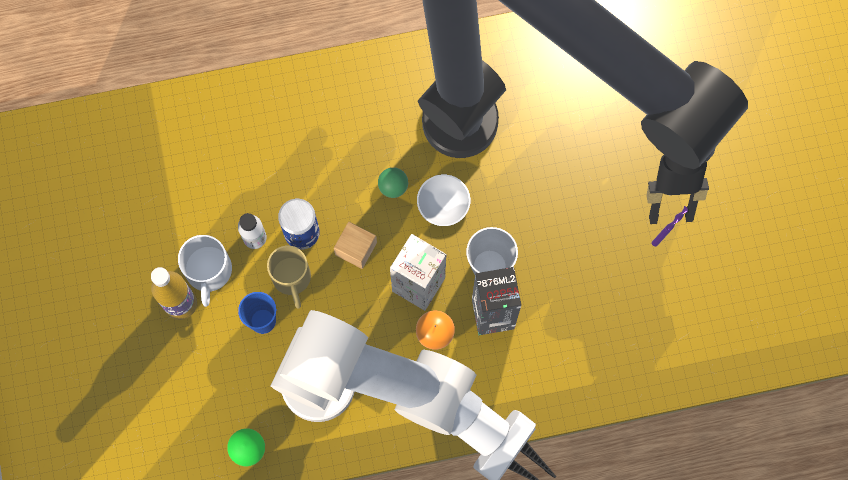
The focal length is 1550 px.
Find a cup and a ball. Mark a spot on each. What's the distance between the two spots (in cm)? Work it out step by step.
Cup: pixel (491, 250), depth ≈ 286.6 cm
Ball: pixel (393, 182), depth ≈ 284.6 cm
Offset in the image plane ≈ 22.0 cm
Depth offset = 286.6 - 284.6 = 2.0 cm
Straight-line distance = √(offset in the image plane² + depth offset²) = √(22.0² + 2.0²) = 22.1 cm
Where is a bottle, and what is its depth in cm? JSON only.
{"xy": [252, 231], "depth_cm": 278.0}
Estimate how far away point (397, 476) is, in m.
3.517
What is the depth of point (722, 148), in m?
2.919
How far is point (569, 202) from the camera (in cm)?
289.4
